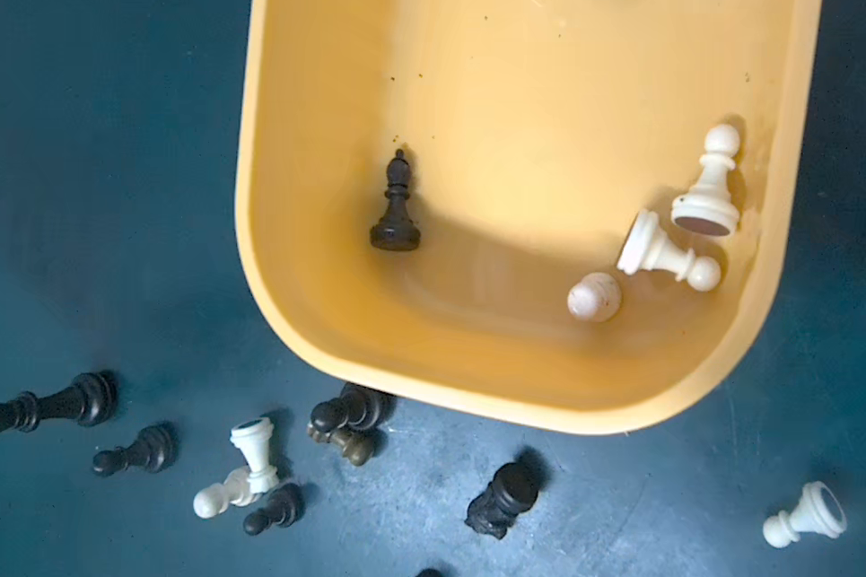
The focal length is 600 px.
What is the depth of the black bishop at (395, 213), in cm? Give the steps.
Physical size ≈ 4.0 cm
Opposite edges: (395, 149), (395, 251)
Size in the image = 251 − 149 = 102 px
Distance = focal length × physical size ÷ size in the image = 600 × 4.0 ÷ 102 = 23.5 cm
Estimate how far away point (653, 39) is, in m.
0.215
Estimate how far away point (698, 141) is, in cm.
21.0
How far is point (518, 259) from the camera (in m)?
0.231
